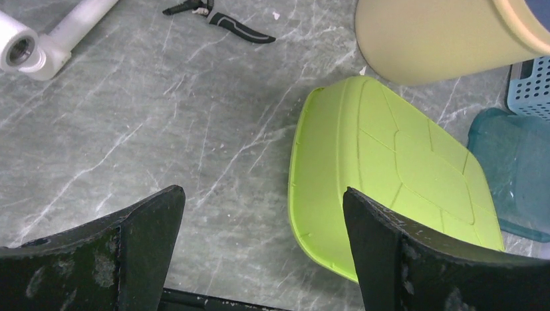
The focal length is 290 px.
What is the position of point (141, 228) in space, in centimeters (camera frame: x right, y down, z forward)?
(-4.8, 2.6, 10.1)

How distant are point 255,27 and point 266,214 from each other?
0.287 metres

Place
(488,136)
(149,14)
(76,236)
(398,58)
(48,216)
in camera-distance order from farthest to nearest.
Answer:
1. (488,136)
2. (398,58)
3. (149,14)
4. (48,216)
5. (76,236)

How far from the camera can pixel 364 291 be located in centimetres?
11.3

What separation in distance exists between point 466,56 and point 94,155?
1.614 feet

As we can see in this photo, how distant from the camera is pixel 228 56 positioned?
0.422 metres

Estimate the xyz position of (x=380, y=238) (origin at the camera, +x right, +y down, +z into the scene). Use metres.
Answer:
(0.036, 0.028, 0.097)

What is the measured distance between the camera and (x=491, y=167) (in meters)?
0.593

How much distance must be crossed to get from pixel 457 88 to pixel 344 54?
27.5cm

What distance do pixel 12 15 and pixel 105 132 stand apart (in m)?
0.165

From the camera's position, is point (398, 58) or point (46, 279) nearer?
point (46, 279)

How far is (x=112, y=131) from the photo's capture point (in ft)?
1.210

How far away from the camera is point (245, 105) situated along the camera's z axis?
0.431 metres

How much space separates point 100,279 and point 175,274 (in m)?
0.355

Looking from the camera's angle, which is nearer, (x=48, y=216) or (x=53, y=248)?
(x=53, y=248)

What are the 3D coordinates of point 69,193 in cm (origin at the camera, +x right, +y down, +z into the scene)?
(-25.5, 4.7, 35.2)

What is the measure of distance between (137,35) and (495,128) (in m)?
0.691

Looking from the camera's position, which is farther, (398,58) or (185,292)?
(398,58)

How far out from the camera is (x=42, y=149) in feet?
1.124

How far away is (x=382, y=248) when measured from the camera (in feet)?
0.312

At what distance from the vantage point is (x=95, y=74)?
36.2 centimetres

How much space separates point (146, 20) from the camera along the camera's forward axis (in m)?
0.384

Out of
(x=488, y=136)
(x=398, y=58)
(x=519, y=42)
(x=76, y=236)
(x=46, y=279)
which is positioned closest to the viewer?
(x=46, y=279)
